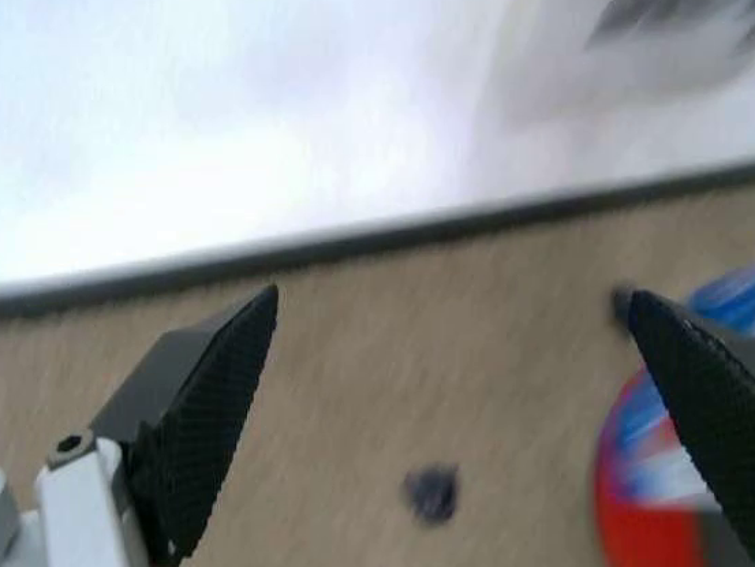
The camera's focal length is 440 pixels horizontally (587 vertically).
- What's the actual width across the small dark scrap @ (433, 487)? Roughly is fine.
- 2in
